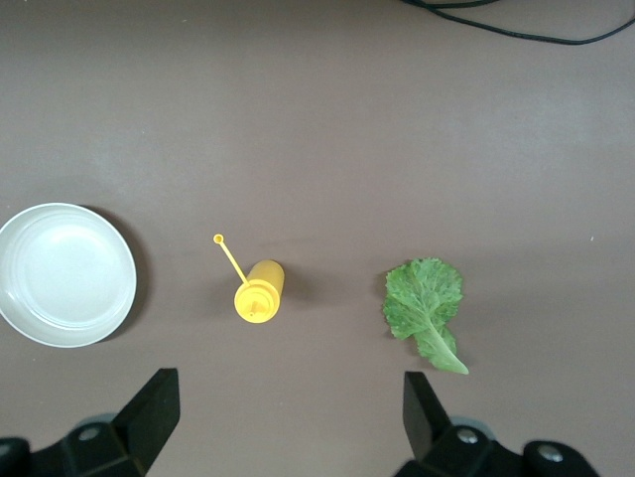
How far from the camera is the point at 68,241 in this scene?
53.2cm

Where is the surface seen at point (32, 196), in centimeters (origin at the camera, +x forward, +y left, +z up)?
(52.9, 40.1, 6.1)

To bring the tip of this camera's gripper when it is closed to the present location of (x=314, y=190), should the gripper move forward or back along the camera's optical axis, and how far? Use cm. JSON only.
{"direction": "forward", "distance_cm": 37.0}

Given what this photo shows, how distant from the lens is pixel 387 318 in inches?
21.72

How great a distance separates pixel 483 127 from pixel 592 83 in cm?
16.1

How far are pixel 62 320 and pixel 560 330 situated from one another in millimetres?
723

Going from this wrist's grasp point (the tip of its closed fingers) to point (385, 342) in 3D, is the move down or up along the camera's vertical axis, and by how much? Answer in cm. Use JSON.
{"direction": "down", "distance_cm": 8.9}

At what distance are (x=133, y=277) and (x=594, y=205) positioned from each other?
655 mm

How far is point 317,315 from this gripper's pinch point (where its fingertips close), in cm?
39.3

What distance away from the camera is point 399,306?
0.544 metres

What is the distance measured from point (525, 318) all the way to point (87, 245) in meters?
0.635

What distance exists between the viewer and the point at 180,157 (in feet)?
1.729

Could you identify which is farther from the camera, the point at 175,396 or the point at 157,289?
the point at 157,289

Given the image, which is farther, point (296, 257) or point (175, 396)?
point (296, 257)

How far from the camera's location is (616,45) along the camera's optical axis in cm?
51.8

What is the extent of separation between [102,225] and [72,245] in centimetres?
5.8

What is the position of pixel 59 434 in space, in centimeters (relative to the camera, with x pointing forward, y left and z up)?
(56.9, 39.0, -29.1)

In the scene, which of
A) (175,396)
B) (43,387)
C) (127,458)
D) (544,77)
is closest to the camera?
(127,458)

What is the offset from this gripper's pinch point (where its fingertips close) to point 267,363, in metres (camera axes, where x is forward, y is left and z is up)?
(0.397, 0.066, -0.120)

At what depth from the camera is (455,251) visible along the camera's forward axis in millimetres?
546

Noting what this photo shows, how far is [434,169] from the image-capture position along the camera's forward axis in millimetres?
533

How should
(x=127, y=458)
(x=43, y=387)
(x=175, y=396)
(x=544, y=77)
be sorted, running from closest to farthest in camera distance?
(x=127, y=458) → (x=175, y=396) → (x=544, y=77) → (x=43, y=387)

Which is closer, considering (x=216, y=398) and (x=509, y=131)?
(x=509, y=131)

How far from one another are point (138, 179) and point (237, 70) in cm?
20.2

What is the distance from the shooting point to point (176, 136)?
524 mm

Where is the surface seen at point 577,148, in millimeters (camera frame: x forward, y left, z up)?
(533, -361, 128)

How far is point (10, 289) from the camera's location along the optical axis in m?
0.530
